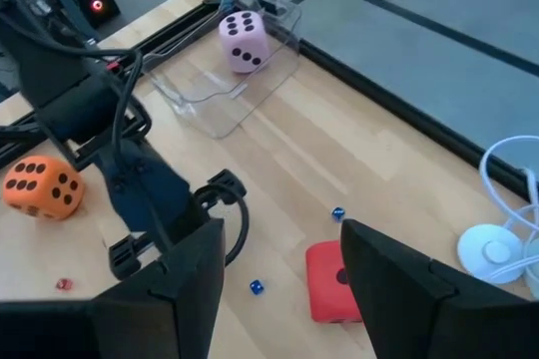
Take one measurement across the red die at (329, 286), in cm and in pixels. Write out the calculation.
Physical size ~ 8.4 cm
Edge pixels: (321, 242), (337, 322)
Size in the image = sqrt((337 - 321)**2 + (322 - 242)**2) = 82 px
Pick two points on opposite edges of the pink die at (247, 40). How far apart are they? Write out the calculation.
Physical size ~ 8.0 cm
Edge pixels: (223, 48), (266, 35)
Size in the image = sqrt((266 - 223)**2 + (48 - 35)**2) = 45 px
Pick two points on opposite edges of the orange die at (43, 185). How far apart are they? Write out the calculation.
Physical size ~ 9.5 cm
Edge pixels: (30, 215), (56, 159)
Size in the image = sqrt((56 - 30)**2 + (215 - 159)**2) = 62 px
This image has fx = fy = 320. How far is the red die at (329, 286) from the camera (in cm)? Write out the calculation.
Distance from the camera = focal length * physical size / size in the image = 320 * 8.4 / 82 = 32.8 cm
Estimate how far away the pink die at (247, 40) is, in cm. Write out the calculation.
Distance from the camera = focal length * physical size / size in the image = 320 * 8.0 / 45 = 56.9 cm
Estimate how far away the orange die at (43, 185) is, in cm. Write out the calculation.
Distance from the camera = focal length * physical size / size in the image = 320 * 9.5 / 62 = 49.0 cm
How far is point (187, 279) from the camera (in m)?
0.066
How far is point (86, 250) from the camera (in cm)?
49.5
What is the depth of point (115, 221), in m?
0.511
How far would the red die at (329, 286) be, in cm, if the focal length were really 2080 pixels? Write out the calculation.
Distance from the camera = focal length * physical size / size in the image = 2080 * 8.4 / 82 = 213.1 cm
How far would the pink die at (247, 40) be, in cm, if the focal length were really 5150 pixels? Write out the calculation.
Distance from the camera = focal length * physical size / size in the image = 5150 * 8.0 / 45 = 915.6 cm
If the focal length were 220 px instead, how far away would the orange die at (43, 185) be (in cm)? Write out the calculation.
Distance from the camera = focal length * physical size / size in the image = 220 * 9.5 / 62 = 33.7 cm
